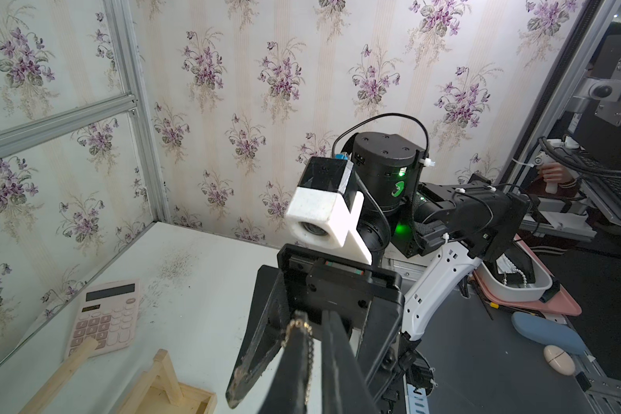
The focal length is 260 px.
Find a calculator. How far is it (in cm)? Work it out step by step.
Position in the image: (109, 302)
Opposite edges: (99, 284), (104, 353)
Apparent size = sqrt((104 - 99)**2 + (353 - 284)**2) = 69 px
Actual size ~ 15.2 cm
Depth = focal length * actual size / apparent size = 260 * 15.2 / 69 = 57.3 cm
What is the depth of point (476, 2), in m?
0.54
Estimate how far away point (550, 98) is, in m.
0.57
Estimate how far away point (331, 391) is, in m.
0.06
